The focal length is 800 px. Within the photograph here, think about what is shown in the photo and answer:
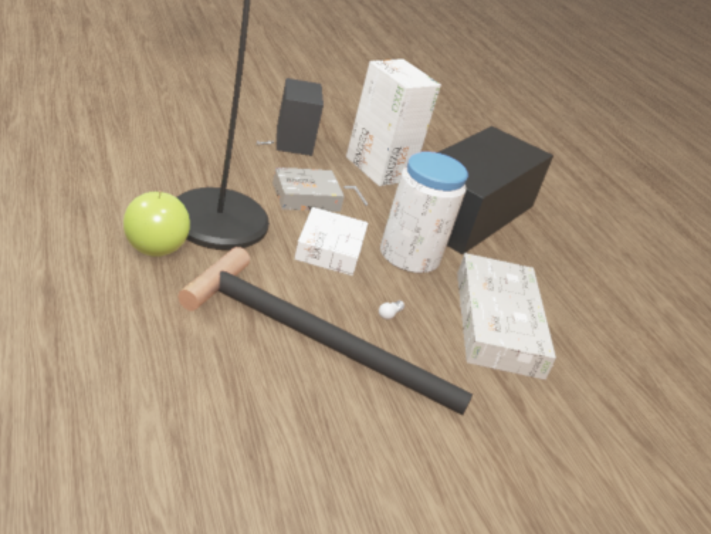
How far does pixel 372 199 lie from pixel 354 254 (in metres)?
0.20

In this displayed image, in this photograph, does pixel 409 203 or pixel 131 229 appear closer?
pixel 131 229

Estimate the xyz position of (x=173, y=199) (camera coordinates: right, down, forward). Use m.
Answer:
(-0.215, -0.080, 0.934)

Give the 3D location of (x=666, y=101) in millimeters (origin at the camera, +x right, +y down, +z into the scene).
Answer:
(678, -365, 1821)

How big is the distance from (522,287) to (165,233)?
441 millimetres

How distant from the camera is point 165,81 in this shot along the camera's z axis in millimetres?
1354

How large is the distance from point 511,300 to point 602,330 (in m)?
0.14

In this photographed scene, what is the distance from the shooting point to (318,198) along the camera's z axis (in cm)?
110.7

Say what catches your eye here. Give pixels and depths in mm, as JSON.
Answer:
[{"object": "hammer", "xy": [318, 330], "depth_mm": 880}, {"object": "box", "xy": [504, 317], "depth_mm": 956}, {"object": "jar", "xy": [423, 212], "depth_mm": 992}]

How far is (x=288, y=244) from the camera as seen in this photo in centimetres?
103.7

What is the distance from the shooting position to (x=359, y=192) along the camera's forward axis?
119.0cm

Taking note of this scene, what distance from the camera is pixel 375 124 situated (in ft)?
3.93

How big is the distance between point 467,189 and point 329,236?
0.642 feet

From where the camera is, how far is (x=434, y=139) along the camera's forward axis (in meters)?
1.40

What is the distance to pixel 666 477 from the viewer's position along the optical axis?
0.85 metres

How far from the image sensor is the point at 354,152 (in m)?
1.25
